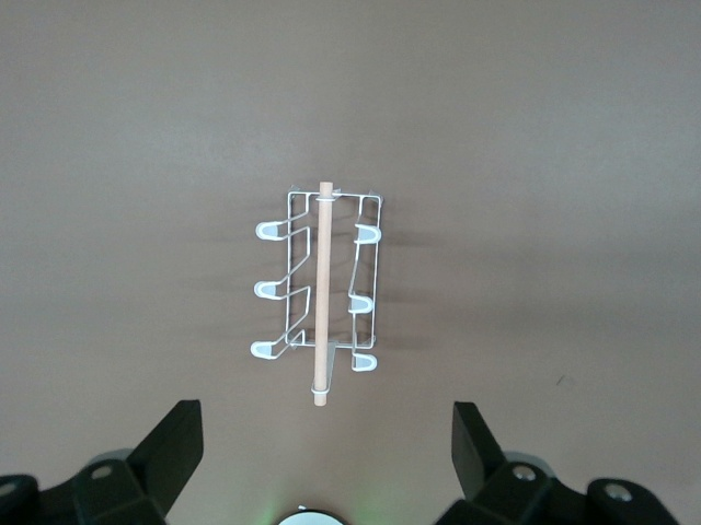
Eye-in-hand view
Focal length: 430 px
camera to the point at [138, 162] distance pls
Roughly 61.1 cm.
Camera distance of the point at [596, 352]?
64.9 cm or so.
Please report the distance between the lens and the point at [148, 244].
Maybe 63.3 cm.
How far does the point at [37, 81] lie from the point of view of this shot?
I'd say 59.3 cm.
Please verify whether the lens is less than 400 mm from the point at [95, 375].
no
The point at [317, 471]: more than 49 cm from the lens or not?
yes
